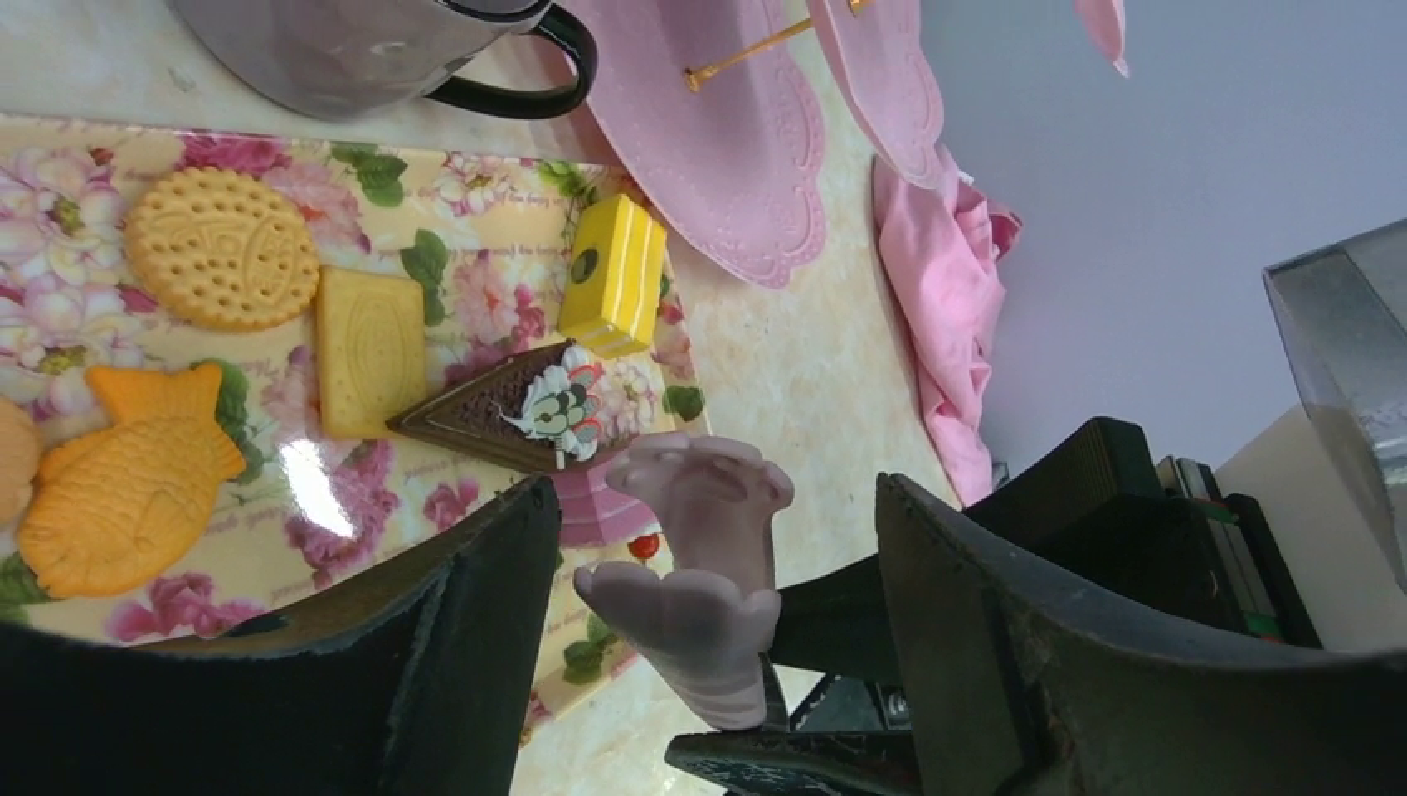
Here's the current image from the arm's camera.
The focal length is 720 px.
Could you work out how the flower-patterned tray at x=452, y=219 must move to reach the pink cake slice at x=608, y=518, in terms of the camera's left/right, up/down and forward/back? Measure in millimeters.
61 mm to the right, 116 mm down, 2 mm forward
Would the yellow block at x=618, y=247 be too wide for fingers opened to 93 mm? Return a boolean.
False
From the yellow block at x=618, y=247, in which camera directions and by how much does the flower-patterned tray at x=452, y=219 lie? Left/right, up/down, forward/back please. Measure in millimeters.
60 mm to the left, 4 mm up, 33 mm back
